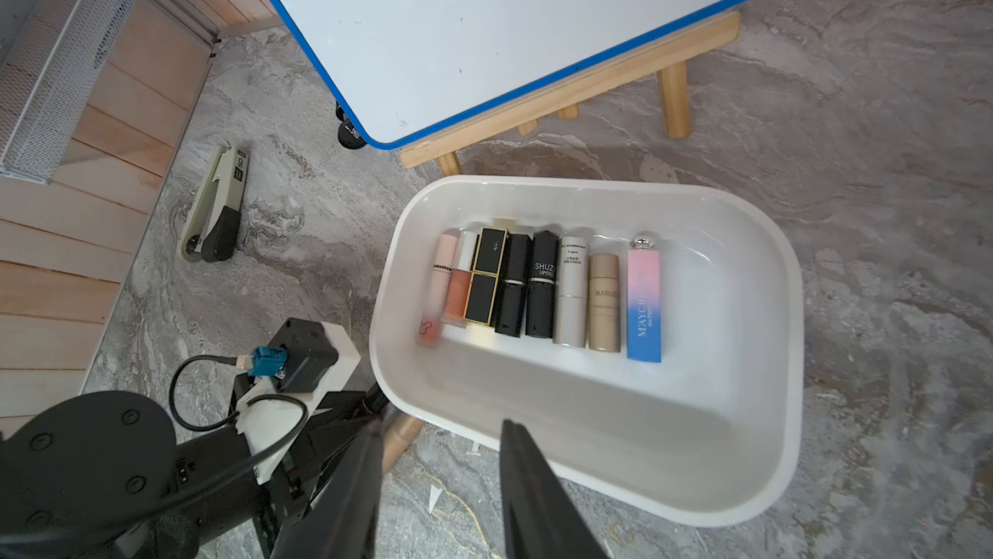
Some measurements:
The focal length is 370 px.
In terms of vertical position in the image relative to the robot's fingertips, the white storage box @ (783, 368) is further up.
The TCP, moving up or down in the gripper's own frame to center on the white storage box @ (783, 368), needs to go 0.048 meters down.
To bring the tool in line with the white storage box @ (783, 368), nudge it right.
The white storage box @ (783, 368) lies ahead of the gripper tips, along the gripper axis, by 0.076 meters.
